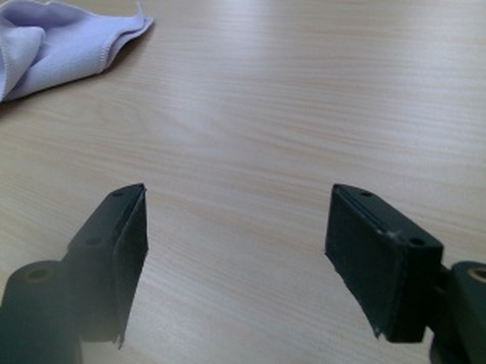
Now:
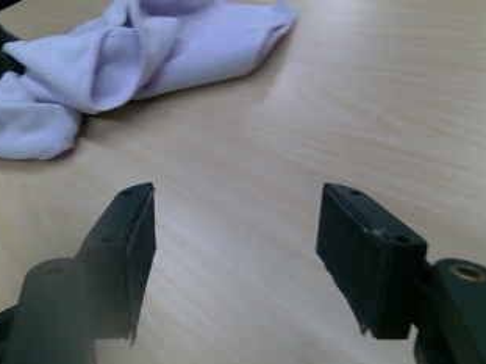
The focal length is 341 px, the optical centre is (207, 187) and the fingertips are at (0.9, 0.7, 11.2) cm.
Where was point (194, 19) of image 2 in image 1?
[59, 27]
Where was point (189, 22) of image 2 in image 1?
[55, 30]
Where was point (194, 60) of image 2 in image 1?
[54, 62]
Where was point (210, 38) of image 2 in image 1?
[69, 42]
